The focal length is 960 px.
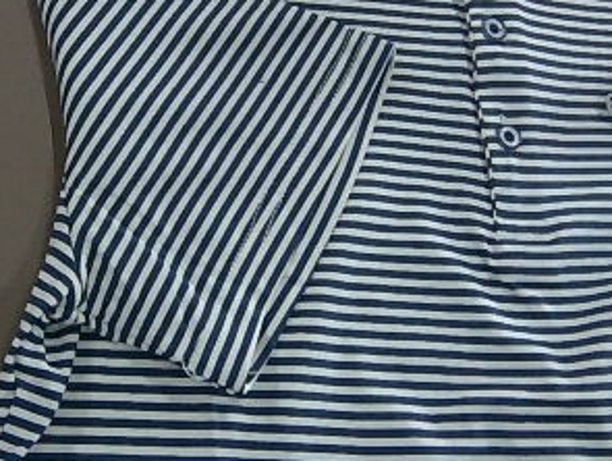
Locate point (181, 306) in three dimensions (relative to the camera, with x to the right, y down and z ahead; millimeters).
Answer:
(-47, 28, 361)

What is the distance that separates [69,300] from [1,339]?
0.029 meters

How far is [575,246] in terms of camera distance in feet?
1.391

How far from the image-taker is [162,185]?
0.377 metres

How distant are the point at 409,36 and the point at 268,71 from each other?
0.070m

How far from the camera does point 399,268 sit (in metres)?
0.396

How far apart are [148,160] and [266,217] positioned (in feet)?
0.172

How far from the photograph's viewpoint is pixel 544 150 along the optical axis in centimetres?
43.5

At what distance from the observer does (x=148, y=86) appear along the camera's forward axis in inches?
15.19

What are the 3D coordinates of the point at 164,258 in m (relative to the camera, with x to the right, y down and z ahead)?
(-0.054, 0.011, 0.371)

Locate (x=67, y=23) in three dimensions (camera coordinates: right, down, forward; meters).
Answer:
(-0.097, -0.084, 0.383)

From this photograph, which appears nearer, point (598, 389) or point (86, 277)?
point (86, 277)

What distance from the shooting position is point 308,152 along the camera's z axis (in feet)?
1.315

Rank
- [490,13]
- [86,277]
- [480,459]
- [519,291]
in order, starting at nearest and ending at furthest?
[86,277] < [480,459] < [519,291] < [490,13]

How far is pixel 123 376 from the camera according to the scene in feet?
1.161

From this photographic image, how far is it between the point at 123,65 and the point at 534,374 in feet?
0.676

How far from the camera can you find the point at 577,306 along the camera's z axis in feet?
1.364

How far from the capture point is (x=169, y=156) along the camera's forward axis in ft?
1.248

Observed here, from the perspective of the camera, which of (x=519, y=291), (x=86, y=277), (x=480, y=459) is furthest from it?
(x=519, y=291)

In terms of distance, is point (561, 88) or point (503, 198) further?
point (561, 88)

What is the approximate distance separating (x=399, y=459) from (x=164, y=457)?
0.088 meters

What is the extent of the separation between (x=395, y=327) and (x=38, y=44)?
0.184m
